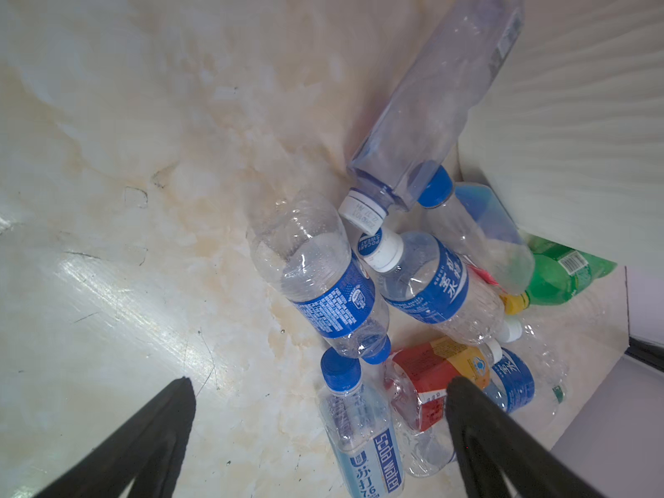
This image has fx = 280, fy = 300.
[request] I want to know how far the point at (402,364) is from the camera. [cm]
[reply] 27.9 centimeters.
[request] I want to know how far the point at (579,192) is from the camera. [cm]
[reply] 19.3 centimeters.
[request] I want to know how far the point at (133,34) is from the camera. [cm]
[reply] 14.1 centimeters.
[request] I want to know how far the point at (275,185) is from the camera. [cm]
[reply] 19.9 centimeters.
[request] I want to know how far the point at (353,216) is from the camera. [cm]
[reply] 19.1 centimeters.
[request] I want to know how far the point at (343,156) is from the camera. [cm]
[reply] 21.7 centimeters.
